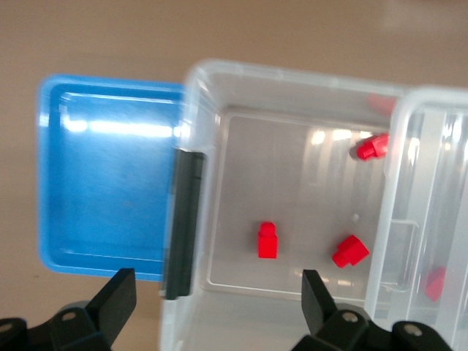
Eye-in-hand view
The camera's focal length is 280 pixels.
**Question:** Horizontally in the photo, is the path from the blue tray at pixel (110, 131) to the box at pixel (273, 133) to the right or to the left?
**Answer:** right

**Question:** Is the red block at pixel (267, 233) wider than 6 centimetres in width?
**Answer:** No.

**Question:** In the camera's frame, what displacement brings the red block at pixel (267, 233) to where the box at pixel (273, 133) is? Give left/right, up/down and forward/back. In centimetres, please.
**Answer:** 1.2 right; 16.9 up; 0.9 forward

